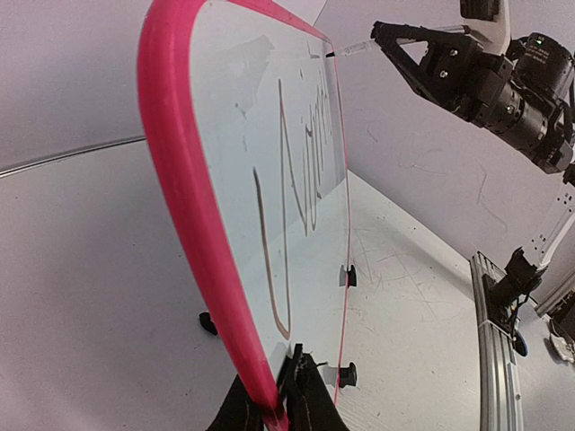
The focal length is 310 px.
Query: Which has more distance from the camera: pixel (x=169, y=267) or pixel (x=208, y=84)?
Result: pixel (x=169, y=267)
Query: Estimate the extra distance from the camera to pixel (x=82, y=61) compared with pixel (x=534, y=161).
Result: 7.9 centimetres
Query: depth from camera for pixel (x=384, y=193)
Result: 82.6 centimetres
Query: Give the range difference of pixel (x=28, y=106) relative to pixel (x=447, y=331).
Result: -13.8 centimetres
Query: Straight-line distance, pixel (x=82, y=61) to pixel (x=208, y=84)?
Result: 43.2 centimetres
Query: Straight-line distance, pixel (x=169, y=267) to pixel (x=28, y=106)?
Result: 30.0 centimetres
